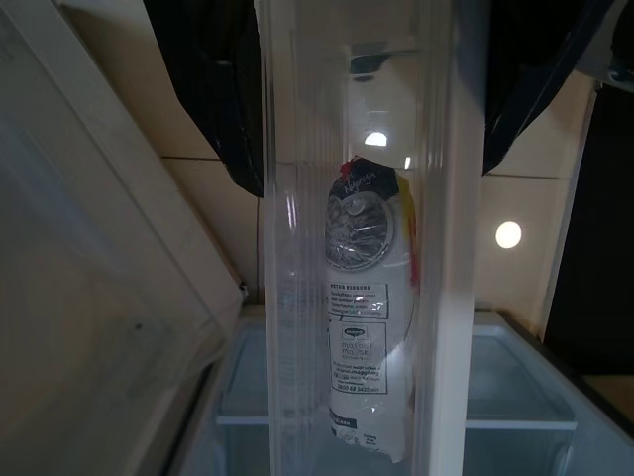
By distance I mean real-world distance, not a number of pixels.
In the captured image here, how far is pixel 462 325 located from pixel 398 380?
0.116 feet

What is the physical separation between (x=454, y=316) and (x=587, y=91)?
2.684 feet

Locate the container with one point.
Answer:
(296, 199)

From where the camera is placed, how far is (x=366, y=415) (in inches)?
4.81

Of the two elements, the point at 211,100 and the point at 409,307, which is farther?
the point at 409,307

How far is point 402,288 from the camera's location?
4.33 inches

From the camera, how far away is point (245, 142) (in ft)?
0.270

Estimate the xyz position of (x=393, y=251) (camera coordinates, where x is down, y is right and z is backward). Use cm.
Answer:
(0.2, 2.1, -10.7)

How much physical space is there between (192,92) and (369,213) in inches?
2.14

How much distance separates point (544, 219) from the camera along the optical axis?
2.533ft

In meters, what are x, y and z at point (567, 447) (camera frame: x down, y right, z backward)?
(0.294, 0.362, -0.564)

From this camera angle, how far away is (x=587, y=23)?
6.2 centimetres

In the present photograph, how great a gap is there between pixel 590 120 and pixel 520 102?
0.823 meters

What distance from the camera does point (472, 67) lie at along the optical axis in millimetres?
74

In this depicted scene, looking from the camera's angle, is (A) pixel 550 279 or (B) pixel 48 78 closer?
(B) pixel 48 78

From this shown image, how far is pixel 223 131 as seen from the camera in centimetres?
7.9

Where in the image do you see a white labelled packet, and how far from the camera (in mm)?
(366, 326), 116 mm

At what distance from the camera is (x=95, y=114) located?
50.9cm

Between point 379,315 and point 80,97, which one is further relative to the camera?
point 80,97
